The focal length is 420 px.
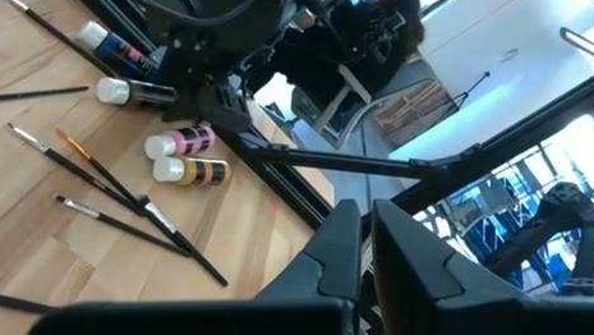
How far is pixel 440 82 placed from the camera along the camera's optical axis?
15.760 feet

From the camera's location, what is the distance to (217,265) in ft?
1.558

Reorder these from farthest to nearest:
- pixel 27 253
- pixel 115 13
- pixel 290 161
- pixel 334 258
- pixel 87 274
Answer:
pixel 290 161 > pixel 115 13 > pixel 87 274 > pixel 27 253 > pixel 334 258

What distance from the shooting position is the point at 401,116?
5.138m

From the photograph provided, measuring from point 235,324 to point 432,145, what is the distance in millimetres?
5120

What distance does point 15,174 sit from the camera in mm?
347

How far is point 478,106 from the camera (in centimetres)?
466.3

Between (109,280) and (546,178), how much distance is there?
5.163 meters

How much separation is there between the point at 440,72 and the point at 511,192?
159.2 cm

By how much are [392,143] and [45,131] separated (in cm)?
505.0

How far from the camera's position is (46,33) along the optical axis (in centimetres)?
45.5

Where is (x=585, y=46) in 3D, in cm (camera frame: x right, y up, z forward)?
(285.9, 119.3, 381.1)

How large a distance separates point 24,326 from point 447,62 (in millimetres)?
4958

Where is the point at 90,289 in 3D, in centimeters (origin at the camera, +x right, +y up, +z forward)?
(-16.4, -9.7, 34.5)

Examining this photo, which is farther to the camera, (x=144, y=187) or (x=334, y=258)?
(x=144, y=187)

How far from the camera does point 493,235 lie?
4.355m

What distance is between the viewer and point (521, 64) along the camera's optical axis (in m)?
4.416

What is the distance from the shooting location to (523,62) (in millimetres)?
4404

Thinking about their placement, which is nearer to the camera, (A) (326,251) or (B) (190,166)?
(A) (326,251)

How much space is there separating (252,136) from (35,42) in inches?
11.54

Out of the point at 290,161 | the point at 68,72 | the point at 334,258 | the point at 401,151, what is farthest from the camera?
the point at 401,151

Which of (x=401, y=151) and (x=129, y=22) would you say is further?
(x=401, y=151)

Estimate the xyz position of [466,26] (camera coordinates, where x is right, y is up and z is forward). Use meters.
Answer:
(1.935, 1.607, 4.500)
